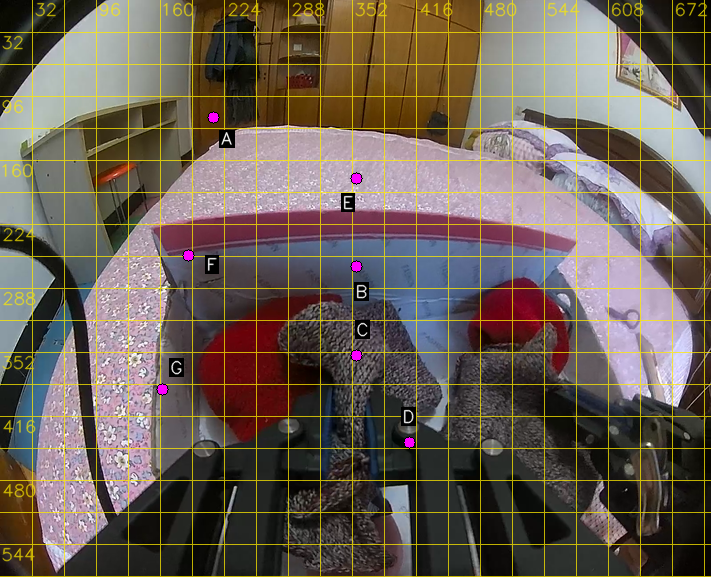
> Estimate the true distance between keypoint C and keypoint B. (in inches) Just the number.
2.1
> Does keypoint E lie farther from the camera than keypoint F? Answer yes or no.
yes
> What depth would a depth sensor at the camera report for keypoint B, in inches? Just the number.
5.3
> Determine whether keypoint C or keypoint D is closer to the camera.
keypoint D
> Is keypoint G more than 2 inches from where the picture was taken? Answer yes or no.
yes
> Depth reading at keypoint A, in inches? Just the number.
91.2
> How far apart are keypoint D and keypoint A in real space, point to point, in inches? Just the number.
136.4
